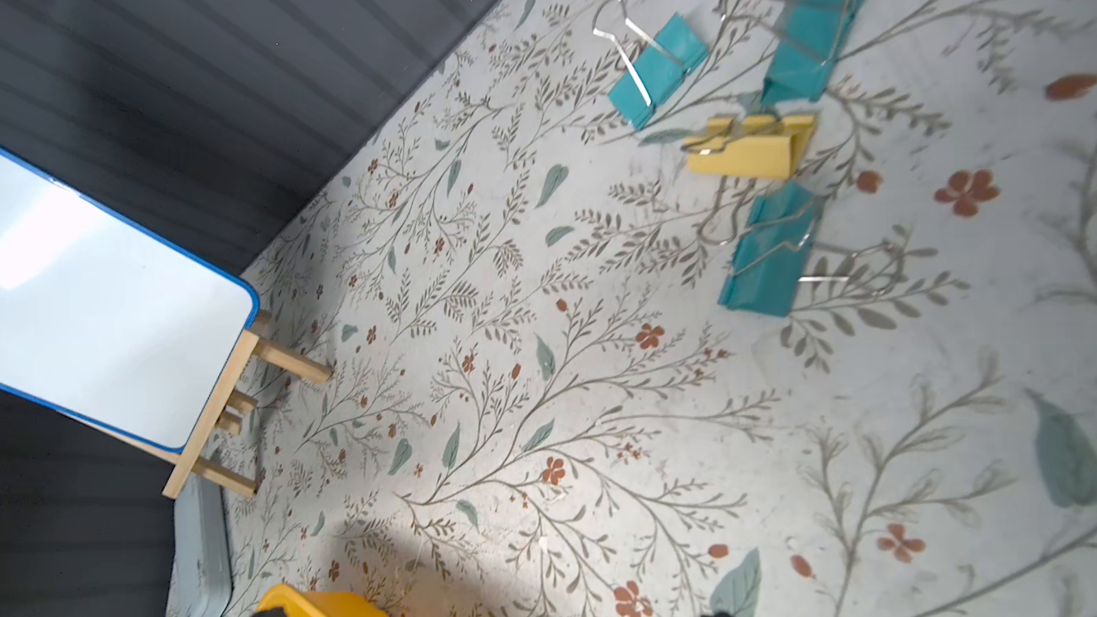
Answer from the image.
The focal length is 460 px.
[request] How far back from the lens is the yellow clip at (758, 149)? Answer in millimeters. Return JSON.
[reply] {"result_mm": 212}
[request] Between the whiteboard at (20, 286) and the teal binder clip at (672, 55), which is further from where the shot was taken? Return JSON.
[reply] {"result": "whiteboard"}
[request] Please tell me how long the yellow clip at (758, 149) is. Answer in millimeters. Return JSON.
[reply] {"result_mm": 55}
